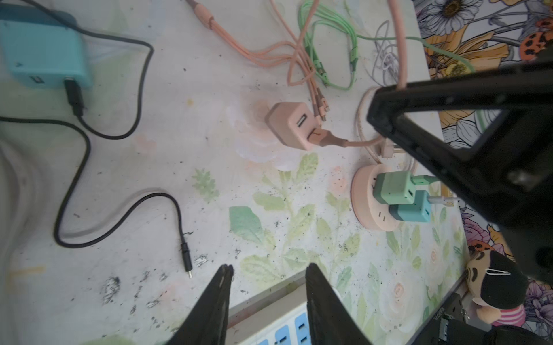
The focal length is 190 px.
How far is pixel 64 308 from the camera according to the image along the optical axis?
0.462 ft

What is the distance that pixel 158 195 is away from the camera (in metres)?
0.174

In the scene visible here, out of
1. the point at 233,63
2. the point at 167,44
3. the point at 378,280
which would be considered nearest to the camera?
the point at 167,44

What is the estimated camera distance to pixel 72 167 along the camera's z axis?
0.153 metres

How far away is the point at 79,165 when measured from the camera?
0.155m

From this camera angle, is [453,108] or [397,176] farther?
[397,176]

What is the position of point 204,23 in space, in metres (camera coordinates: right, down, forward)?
(-0.073, -0.152, 0.221)

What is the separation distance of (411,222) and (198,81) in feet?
1.476

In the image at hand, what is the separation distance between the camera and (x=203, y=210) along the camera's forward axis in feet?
0.649

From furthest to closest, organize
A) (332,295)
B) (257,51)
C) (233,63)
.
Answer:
(257,51)
(233,63)
(332,295)

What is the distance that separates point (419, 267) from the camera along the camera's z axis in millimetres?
387

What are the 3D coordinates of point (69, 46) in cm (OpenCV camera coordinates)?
(-14.7, -8.2, 14.2)

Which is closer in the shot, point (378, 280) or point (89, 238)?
point (89, 238)

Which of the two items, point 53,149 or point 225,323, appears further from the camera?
point 53,149

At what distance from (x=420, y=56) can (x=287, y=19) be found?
1.520ft

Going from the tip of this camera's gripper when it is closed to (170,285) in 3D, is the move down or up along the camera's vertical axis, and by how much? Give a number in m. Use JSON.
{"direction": "down", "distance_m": 0.050}

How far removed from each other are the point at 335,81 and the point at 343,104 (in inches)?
1.55

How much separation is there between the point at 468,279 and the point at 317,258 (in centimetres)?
48.1

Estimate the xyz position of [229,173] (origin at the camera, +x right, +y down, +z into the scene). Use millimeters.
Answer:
(-45, 7, 216)

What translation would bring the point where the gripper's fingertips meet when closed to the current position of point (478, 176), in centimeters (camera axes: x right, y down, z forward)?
(10.5, -4.6, 0.2)

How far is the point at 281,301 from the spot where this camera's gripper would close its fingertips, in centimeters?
15.1

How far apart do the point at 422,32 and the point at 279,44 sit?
62.5 centimetres

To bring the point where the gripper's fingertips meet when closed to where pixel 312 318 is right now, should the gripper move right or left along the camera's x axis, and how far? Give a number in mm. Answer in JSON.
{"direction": "right", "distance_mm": 20}

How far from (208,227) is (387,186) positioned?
25.0 cm

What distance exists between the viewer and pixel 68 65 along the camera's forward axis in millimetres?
141

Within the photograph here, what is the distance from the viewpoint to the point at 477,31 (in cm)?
51.6

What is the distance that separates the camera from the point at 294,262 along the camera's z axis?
24.2cm
